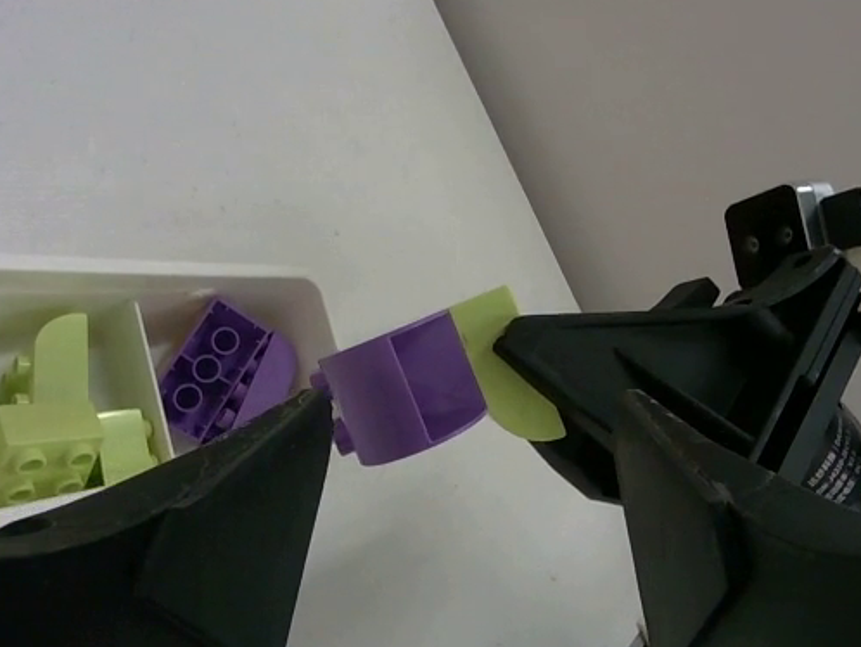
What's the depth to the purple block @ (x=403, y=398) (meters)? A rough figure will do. 0.17 meters
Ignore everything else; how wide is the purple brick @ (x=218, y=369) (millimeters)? 34 millimeters
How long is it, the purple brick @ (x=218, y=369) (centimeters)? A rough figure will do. 6 centimeters
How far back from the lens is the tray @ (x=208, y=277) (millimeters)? 308 millimeters
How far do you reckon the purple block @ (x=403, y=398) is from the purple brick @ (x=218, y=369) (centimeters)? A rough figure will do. 19 centimeters
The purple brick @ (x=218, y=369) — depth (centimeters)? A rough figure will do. 33 centimeters
